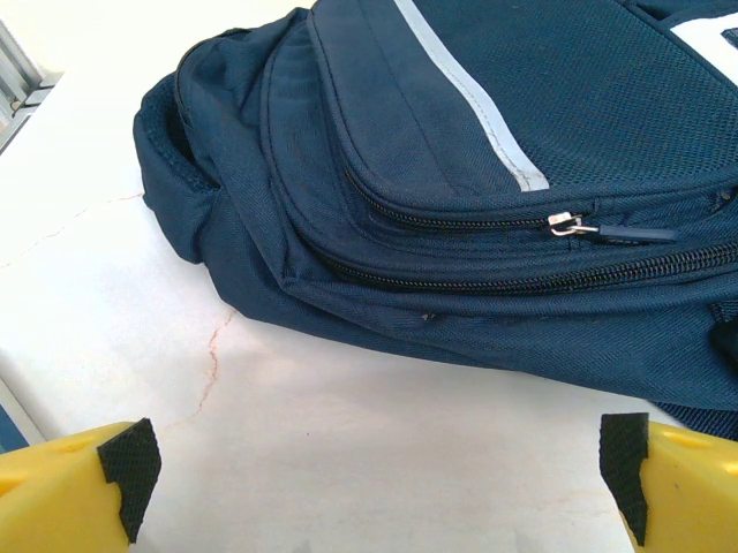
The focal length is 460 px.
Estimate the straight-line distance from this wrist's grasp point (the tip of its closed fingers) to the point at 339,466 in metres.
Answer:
0.067

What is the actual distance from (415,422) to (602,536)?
6.4 centimetres

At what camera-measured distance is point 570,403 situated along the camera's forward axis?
156 mm

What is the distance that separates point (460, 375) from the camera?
16.8 cm

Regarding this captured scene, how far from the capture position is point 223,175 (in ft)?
0.609

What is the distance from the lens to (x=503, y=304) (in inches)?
5.80

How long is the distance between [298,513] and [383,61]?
0.188 meters

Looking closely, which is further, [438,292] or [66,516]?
[438,292]

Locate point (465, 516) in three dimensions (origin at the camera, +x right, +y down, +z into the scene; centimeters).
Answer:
(2.9, 7.4, 13.9)

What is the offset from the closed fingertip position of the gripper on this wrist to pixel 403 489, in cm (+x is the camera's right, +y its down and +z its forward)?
(0.9, 3.4, 5.2)

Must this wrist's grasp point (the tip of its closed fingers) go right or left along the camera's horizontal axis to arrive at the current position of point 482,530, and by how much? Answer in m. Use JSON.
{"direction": "right", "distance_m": 0.033}

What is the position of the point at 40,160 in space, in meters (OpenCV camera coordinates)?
(-0.217, -0.076, 0.296)

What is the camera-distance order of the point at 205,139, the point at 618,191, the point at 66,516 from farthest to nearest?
the point at 205,139, the point at 618,191, the point at 66,516

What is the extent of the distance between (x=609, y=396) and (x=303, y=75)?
0.636 ft

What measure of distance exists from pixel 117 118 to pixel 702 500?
0.372m

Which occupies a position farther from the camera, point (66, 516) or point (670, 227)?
point (670, 227)

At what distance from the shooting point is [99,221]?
9.79 inches

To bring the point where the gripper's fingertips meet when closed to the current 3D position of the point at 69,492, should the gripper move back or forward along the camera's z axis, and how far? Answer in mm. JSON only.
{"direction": "back", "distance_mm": 24}

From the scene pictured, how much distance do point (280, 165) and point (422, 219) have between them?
6.8cm

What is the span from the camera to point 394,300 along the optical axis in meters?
0.157

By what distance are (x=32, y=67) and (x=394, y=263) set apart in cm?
43.7

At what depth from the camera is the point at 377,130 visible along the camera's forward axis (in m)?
0.174

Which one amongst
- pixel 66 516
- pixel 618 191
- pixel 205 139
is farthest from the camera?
pixel 205 139

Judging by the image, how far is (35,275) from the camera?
0.746 feet

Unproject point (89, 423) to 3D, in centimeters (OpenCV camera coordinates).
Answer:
(-10.7, 5.7, 17.2)

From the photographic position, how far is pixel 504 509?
0.138 meters
